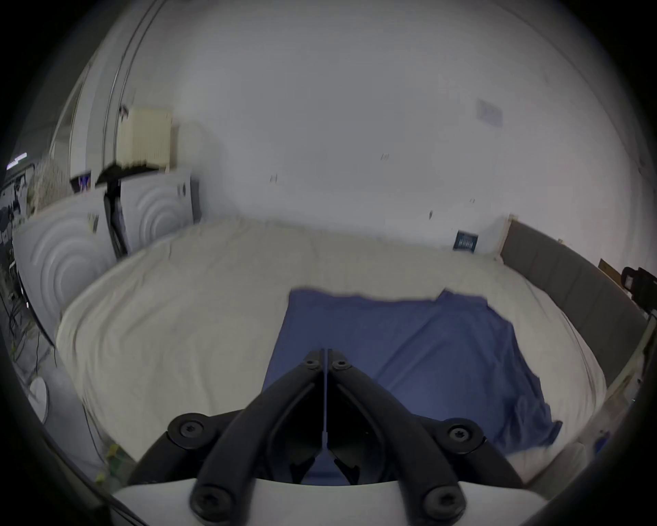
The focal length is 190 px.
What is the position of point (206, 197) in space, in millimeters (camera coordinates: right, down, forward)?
(-884, -484, 1185)

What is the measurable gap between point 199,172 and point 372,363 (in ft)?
5.022

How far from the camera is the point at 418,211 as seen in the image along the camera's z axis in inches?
41.87

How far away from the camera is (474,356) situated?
34.4 centimetres

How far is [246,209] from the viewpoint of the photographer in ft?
3.913

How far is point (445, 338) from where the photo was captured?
39.8 cm

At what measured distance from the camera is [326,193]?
1.091m

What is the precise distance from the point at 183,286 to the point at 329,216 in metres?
0.883

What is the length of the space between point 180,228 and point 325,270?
41.93 inches

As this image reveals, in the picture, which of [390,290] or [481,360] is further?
[390,290]

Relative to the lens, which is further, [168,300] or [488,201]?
[488,201]

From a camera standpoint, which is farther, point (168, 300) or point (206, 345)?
point (168, 300)

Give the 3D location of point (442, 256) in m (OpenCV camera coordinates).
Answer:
(0.597, -0.039, 0.912)

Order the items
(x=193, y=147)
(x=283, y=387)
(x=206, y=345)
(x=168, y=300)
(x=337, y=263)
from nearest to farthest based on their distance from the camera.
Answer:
(x=283, y=387) → (x=206, y=345) → (x=168, y=300) → (x=337, y=263) → (x=193, y=147)

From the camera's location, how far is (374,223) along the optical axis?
3.714 feet

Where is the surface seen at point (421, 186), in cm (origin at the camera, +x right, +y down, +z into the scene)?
(53.8, -45.5, 99.8)

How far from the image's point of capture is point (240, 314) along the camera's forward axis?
0.404m

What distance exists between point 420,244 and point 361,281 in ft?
2.469

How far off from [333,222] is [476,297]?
0.865m

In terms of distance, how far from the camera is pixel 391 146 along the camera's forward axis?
3.037 ft

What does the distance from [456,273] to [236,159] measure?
139.2cm

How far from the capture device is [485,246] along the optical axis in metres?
1.075

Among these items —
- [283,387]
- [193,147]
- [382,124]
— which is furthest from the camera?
[193,147]
